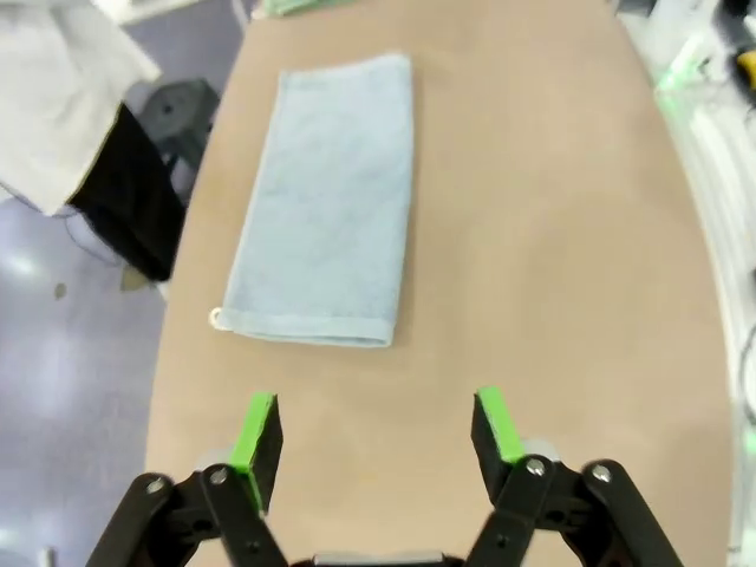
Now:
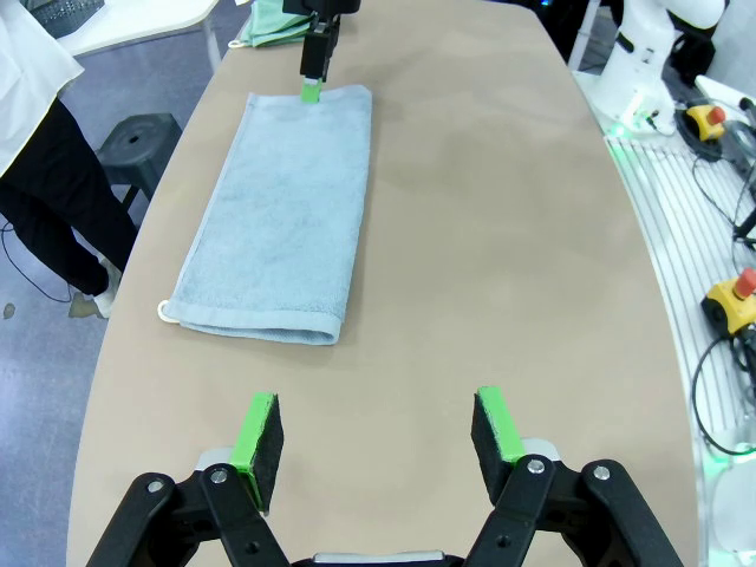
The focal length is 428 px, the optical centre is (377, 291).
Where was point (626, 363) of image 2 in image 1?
[677, 355]
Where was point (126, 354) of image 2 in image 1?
[185, 366]
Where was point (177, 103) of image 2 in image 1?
[208, 63]
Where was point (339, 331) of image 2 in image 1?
[392, 334]
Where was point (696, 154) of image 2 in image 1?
[748, 104]
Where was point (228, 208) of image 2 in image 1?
[270, 205]
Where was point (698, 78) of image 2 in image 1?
[747, 20]
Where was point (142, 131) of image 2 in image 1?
[175, 101]
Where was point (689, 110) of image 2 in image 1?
[740, 56]
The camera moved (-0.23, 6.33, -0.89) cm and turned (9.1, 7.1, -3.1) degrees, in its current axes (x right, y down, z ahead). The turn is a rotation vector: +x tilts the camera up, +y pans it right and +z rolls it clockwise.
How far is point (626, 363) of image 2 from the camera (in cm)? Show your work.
Match in image 1: (677, 355)
Lens distortion: too large to triangulate
Estimated depth ~ 37.1 cm
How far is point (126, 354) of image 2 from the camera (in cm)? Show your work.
Match in image 1: (185, 366)
Lens distortion: too large to triangulate
Estimated depth ~ 37.1 cm
